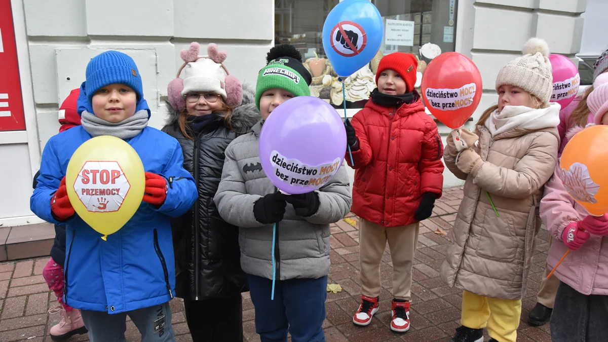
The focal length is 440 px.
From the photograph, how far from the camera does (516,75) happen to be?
96.5 inches

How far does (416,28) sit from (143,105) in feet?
16.2

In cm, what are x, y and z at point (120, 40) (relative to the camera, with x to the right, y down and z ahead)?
(-176, -125, 421)

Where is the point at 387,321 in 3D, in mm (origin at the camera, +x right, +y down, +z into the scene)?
(595, 1068, 3111)

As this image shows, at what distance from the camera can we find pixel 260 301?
216 cm

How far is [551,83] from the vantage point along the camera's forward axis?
8.16 ft

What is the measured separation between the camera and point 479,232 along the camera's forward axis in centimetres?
259

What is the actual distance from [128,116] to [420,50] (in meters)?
5.04

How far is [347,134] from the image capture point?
2.55 metres

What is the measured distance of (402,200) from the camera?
2918mm

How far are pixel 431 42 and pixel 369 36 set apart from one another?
13.6 feet

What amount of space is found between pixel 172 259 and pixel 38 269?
2.44 metres

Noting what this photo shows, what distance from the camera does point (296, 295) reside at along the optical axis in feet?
6.86

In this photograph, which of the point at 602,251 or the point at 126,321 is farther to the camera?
the point at 126,321

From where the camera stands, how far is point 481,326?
109 inches

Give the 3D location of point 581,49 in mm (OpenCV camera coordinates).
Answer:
(6824, -2979, 10781)

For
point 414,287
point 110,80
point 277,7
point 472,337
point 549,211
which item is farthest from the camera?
point 277,7

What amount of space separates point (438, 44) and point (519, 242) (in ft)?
14.4

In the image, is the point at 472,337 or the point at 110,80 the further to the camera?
the point at 472,337

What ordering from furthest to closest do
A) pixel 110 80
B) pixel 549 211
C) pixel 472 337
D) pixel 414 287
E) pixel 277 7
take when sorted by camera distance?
pixel 277 7 → pixel 414 287 → pixel 472 337 → pixel 549 211 → pixel 110 80

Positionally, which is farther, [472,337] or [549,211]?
[472,337]

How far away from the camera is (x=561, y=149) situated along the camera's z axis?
3113 mm

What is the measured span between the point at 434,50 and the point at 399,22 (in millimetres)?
668
